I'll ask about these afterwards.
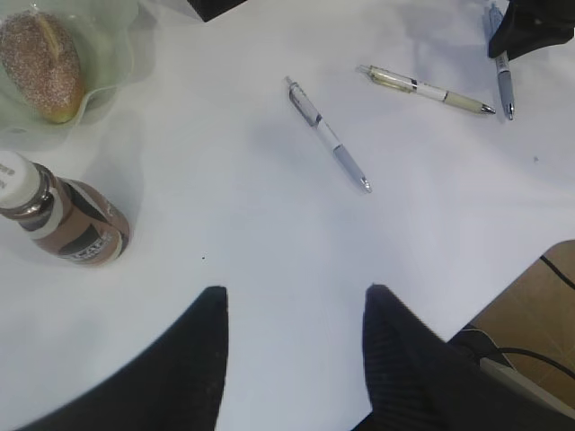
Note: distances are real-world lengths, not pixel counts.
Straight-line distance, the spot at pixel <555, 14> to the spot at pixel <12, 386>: 56.3 cm.
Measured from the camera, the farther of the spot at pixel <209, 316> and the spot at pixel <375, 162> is the spot at pixel <375, 162>.
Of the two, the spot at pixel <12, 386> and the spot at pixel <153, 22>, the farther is the spot at pixel <153, 22>.
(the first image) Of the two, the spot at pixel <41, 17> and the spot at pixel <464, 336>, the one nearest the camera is the spot at pixel <41, 17>.
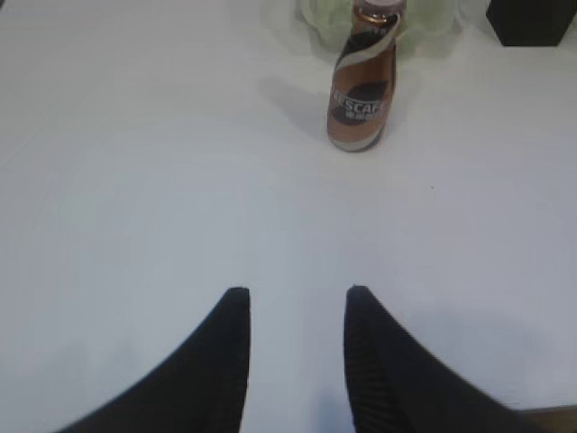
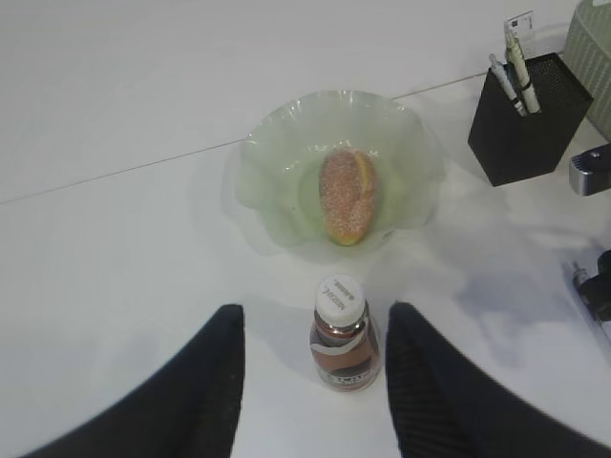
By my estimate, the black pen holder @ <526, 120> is 44.3 cm from the camera.
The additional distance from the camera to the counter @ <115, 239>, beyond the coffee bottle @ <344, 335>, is 22.6 cm.
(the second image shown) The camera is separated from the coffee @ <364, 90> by 37.9 cm.
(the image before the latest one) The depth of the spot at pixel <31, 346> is 32.6 cm.
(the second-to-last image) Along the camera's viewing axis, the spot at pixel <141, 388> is 7.3 cm out.
